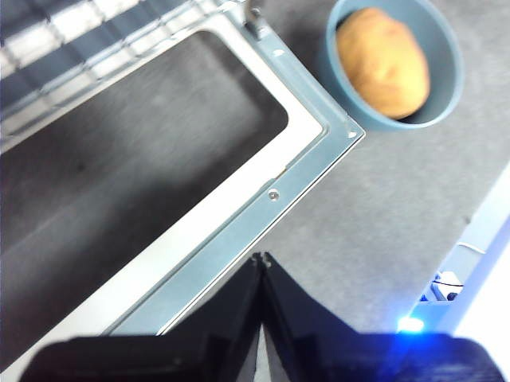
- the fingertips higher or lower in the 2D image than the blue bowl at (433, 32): lower
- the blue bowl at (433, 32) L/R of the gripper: right
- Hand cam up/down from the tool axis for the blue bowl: up
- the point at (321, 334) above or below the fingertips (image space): below
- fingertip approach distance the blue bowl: 23.0 cm
